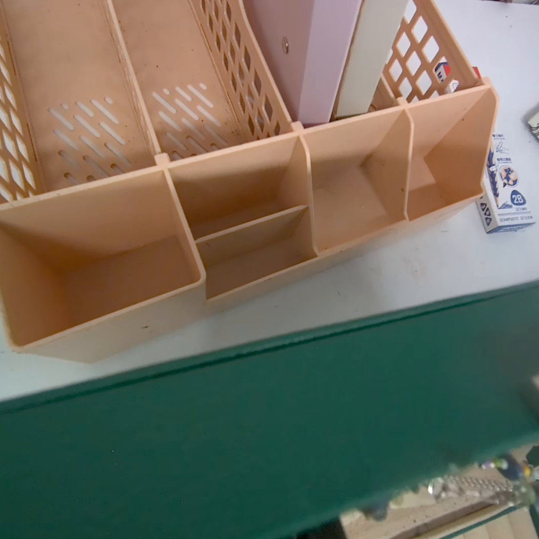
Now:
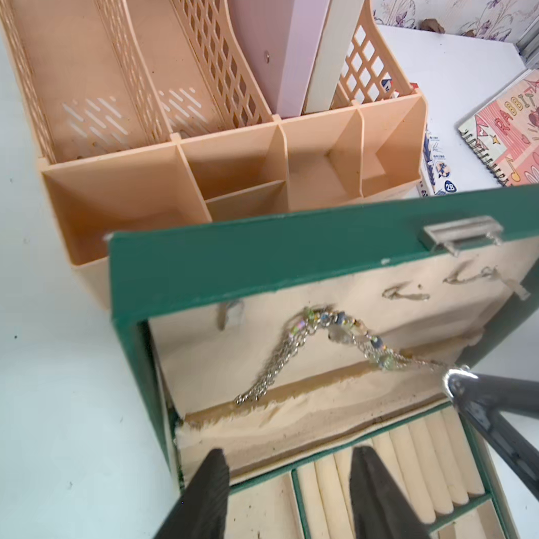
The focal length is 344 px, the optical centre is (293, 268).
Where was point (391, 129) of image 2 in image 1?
[446, 129]
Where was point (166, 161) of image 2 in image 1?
[152, 188]
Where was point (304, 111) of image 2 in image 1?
[334, 115]
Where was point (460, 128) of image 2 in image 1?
[530, 121]
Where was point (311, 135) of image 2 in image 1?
[342, 143]
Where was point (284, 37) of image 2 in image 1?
[305, 18]
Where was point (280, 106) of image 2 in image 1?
[302, 109]
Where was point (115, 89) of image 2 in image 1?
[112, 89]
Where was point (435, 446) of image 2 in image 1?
out of view
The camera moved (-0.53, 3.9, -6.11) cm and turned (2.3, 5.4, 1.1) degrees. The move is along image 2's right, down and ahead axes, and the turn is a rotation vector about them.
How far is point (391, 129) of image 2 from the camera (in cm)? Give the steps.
Same point in image 1: (446, 129)
Lens distortion: small, but non-square pixels can throw off triangulation
Depth ≈ 36.0 cm
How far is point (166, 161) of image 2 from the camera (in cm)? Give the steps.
Same point in image 1: (152, 188)
Lens distortion: small, but non-square pixels can throw off triangulation
Depth ≈ 24.1 cm
